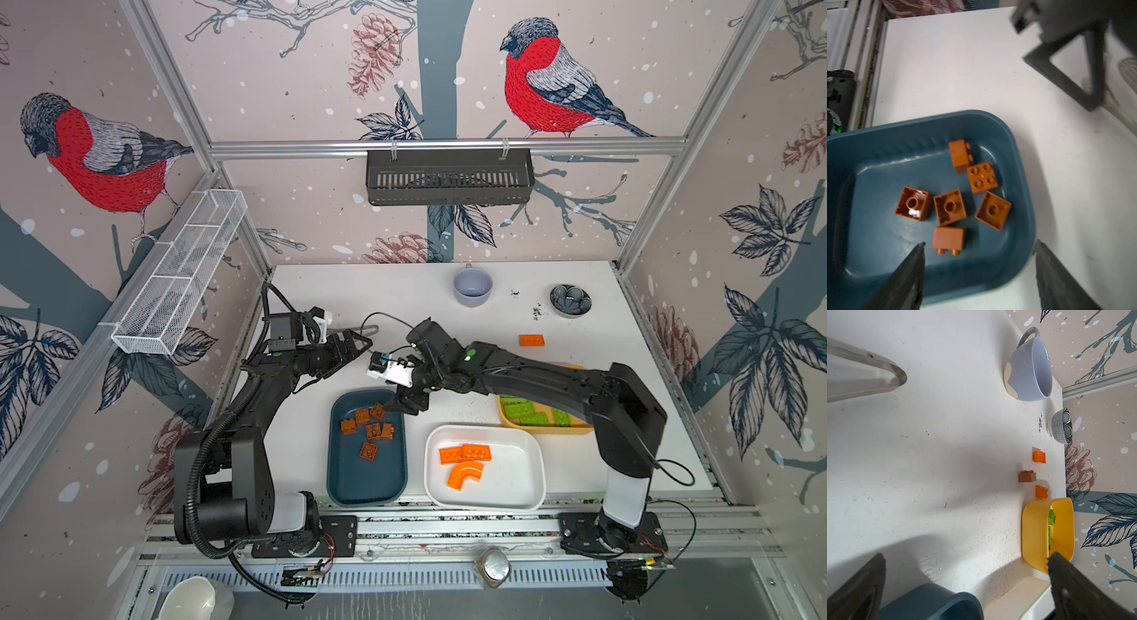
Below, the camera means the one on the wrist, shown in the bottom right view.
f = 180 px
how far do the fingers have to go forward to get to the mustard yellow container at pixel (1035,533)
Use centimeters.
Looks like 21.6cm.
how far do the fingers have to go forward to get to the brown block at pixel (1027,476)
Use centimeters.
Looks like 28.6cm.
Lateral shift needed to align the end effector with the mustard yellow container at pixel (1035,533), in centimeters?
Just about 15.4cm to the right.
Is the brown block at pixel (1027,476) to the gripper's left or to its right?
Right, no doubt.
